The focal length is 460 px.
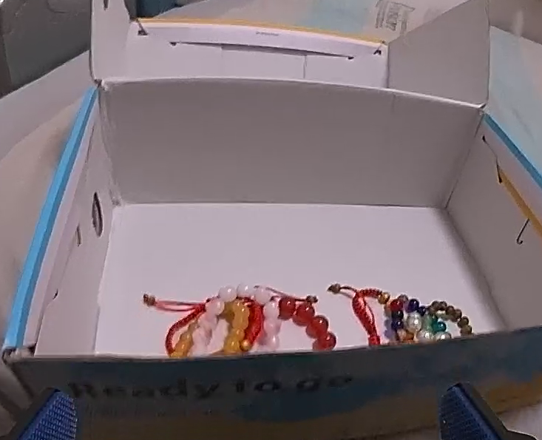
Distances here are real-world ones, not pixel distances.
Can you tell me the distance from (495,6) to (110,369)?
145.4cm

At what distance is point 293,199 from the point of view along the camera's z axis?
413 mm

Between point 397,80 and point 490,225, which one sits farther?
point 397,80

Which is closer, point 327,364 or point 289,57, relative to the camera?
point 327,364

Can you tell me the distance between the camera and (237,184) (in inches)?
15.50

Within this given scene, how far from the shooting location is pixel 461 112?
1.222ft

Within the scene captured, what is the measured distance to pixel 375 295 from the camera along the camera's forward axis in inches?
13.41

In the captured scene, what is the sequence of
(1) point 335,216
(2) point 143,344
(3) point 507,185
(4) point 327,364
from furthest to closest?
(1) point 335,216 > (3) point 507,185 > (2) point 143,344 > (4) point 327,364

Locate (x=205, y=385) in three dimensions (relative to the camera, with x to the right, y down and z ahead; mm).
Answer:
(-27, 67, 175)

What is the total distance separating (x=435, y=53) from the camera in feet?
1.514

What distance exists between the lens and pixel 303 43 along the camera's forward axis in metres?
0.558

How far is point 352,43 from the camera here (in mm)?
572

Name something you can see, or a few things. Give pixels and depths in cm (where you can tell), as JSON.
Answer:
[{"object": "box lid", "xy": [259, 41], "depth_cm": 54.8}, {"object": "red cord", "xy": [364, 314]}, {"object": "open blue-and-white cardboard box", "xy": [429, 151], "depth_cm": 39.7}]

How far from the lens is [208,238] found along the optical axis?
0.369 metres

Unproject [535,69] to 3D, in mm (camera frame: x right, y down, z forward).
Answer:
(677, -402, 985)

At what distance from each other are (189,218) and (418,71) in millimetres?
326

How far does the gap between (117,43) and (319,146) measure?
0.238 metres

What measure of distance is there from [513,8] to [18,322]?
1.485 meters
